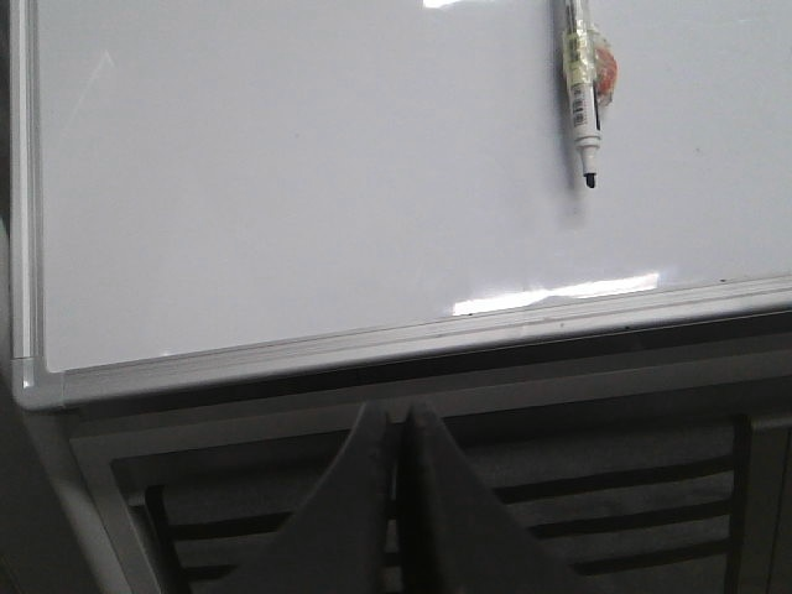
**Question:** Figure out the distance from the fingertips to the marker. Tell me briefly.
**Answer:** Straight-line range from the fingertips to the marker: 287 mm.

